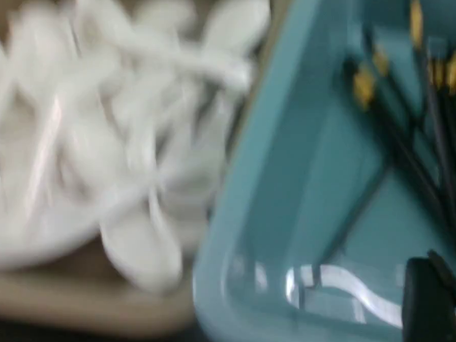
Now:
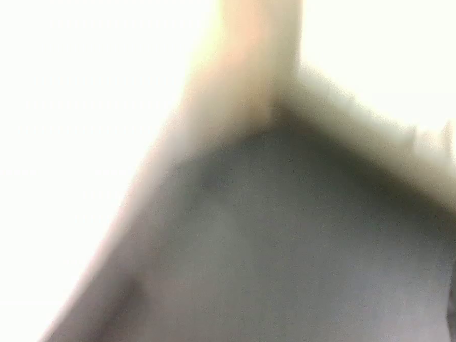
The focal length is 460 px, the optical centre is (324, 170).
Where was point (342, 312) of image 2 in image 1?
out of view
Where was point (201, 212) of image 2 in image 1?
out of view
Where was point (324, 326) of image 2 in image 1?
out of view
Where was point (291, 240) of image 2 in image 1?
out of view
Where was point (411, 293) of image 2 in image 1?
out of view
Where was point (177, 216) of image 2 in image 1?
out of view
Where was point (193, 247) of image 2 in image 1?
out of view
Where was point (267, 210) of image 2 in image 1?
out of view
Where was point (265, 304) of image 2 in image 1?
out of view
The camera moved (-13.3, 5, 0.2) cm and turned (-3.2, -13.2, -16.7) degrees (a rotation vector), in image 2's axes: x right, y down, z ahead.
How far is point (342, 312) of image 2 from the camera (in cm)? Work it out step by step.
Match in image 1: out of view, so can't triangulate
Depth ≈ 29.2 cm
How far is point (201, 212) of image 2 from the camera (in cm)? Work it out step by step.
Match in image 1: out of view, so can't triangulate
Depth ≈ 32.0 cm
